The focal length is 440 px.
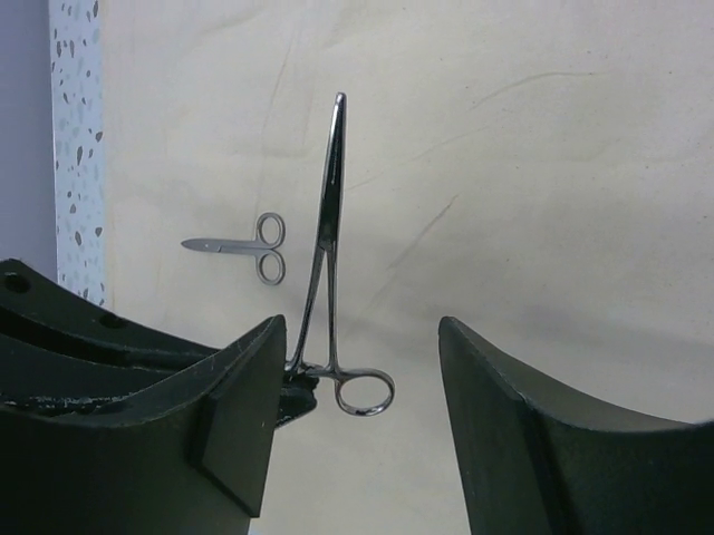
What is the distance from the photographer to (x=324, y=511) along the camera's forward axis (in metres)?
0.310

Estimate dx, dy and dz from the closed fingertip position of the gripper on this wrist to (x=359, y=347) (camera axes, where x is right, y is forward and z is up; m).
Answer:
(-0.003, 0.129, -0.028)

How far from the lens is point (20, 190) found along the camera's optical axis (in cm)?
60.3

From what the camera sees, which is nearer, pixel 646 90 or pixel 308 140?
pixel 646 90

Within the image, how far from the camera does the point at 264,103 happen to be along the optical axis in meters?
0.315

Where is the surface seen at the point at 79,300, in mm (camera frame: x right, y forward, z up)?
(-110, 166, -10)

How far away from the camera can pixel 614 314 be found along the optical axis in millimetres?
190

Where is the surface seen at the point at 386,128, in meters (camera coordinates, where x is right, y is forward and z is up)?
(0.012, 0.254, 0.085)

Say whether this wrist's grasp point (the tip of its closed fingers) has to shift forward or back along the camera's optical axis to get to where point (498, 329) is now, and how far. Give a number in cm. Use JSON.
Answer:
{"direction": "forward", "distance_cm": 7.3}

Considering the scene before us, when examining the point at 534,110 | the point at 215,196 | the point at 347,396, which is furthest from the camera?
the point at 215,196

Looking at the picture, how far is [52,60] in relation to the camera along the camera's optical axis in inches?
21.58

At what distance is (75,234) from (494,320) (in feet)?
1.789

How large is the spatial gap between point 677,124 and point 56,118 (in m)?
0.665

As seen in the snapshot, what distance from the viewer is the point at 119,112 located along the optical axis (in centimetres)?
45.2

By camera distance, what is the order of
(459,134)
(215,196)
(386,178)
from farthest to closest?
(215,196) → (386,178) → (459,134)

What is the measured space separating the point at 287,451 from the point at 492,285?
0.207m

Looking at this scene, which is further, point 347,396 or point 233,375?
point 347,396

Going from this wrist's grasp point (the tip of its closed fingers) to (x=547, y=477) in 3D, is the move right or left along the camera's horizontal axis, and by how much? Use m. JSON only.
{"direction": "right", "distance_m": 0.028}

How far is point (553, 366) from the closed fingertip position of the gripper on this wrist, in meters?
0.110

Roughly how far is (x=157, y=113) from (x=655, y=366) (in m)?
0.430

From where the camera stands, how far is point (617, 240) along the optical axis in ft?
0.614

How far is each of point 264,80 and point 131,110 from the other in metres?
0.206

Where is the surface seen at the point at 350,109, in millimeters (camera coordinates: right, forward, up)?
(-9, 269, 101)

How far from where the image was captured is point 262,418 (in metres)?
0.115

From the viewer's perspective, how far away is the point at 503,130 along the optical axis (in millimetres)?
213

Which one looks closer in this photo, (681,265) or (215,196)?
(681,265)

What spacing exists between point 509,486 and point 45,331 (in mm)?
157
